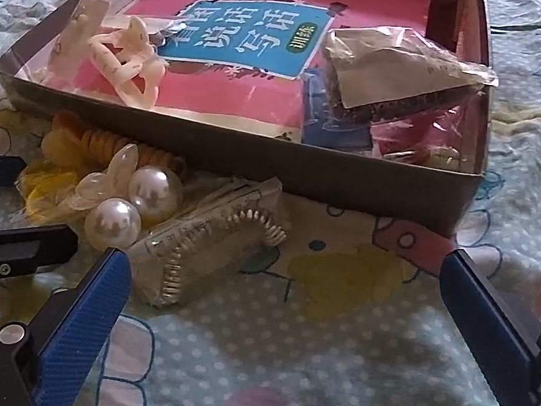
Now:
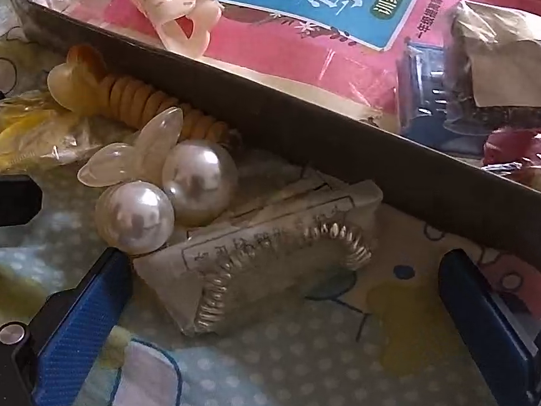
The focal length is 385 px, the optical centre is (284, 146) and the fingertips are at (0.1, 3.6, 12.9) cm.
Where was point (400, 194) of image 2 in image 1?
[304, 186]
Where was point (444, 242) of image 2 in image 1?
[344, 217]
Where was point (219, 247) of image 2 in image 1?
[170, 235]
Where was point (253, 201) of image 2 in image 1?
[194, 203]
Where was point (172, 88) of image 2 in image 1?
[133, 134]
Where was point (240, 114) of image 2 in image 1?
[181, 144]
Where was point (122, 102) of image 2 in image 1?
[98, 150]
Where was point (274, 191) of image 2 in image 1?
[207, 194]
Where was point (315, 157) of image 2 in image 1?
[238, 168]
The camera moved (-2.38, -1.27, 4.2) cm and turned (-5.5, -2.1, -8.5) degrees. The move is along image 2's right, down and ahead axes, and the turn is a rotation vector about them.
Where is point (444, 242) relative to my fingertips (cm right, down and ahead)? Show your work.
In image 1: (344, 217)
Lens distortion: too large to triangulate
Estimated depth ≈ 11.3 cm
Right of the camera ≈ 5.1 cm
Down from the camera ≈ 3.1 cm
From the fingertips = (right, down, depth) − fingertips = (5.1, 3.1, 11.3) − (0.1, 3.6, 12.9) = (5.0, -0.5, -1.6) cm
Between the fingers? no
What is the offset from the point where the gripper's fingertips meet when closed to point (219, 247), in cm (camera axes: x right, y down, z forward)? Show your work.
In image 1: (170, 235)
Lens distortion: small
With the camera's turn undone = (170, 235) rotated by (5.5, 2.1, 8.5) degrees = (178, 180)
Disparity in y = 180 − 247 = -67 px
Pixels from centre = 180 − 146 = 34 px
Depth = (focal length × move down − pixels from centre × move ahead) / disparity = (385 × (-1.27) − 34 × 4.2) / (-67) = (-488.95 − 142.8) / (-67) = -631.75 / (-67) = 9.4 cm
Right of the camera = (x − centre x) × depth / focal length = (219 − 284) × 9.4 / 385 = -1.6 cm
Down from the camera = (y − centre y) × depth / focal length = (247 − 146) × 9.4 / 385 = 2.5 cm
From the fingertips = (right, down, depth) − fingertips = (-1.6, 2.5, 9.4) − (0.1, 3.6, 12.9) = (-1.7, -1.1, -3.5) cm
Between the fingers? no
